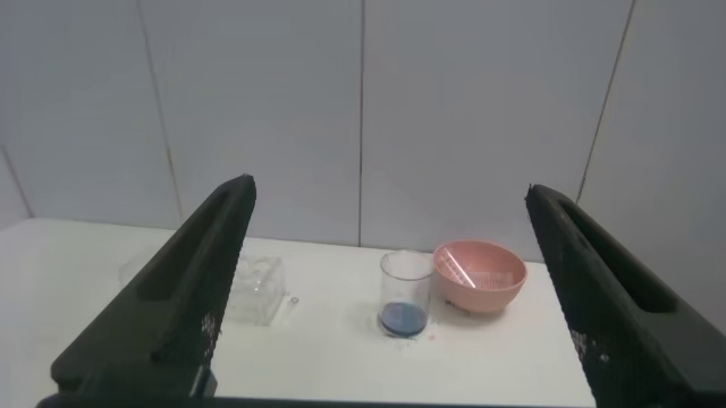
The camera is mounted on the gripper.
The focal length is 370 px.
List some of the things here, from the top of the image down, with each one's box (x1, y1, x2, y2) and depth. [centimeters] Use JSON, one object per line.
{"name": "pink bowl", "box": [433, 240, 527, 313], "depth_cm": 65.9}
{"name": "clear glass cup", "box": [379, 250, 433, 338], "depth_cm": 59.2}
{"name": "clear plastic box", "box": [225, 256, 286, 326], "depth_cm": 55.5}

